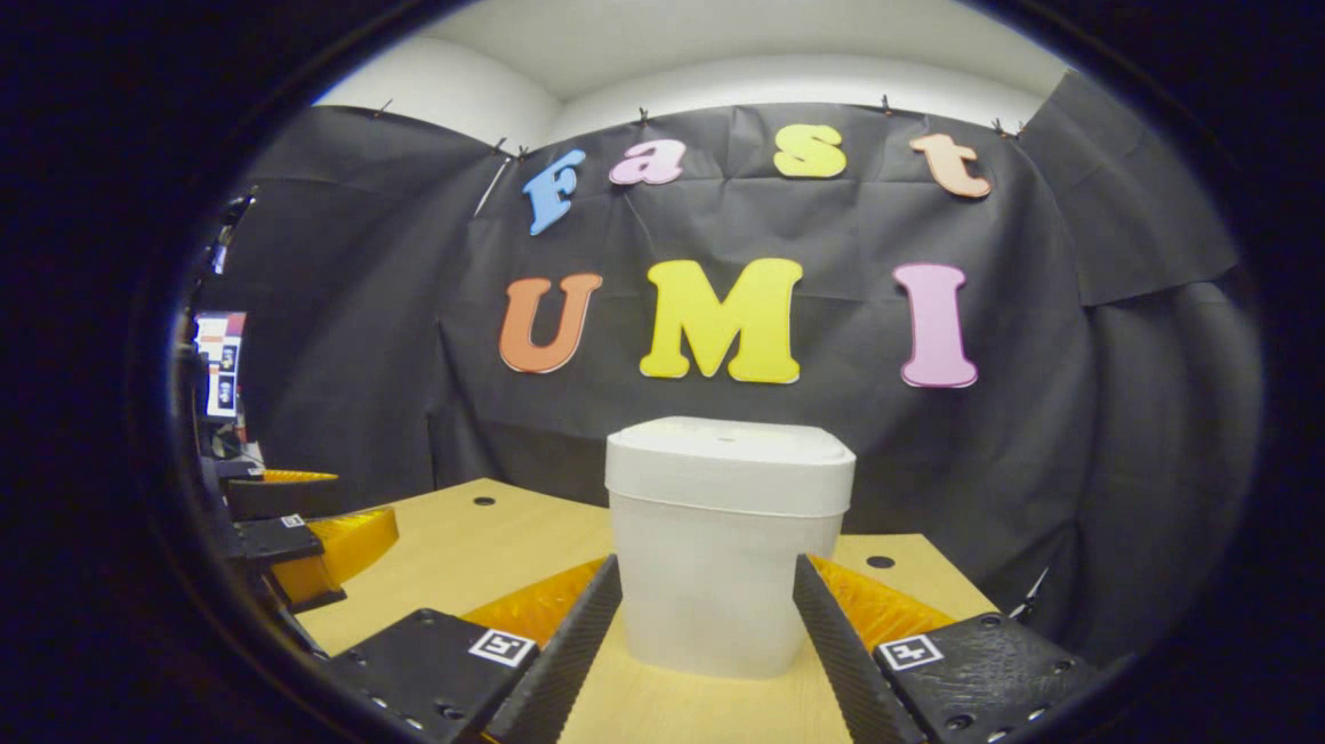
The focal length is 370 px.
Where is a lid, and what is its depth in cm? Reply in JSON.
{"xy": [684, 461], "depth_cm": 26.0}
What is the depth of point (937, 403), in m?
0.648
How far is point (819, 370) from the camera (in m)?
0.725
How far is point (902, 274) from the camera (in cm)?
66.4
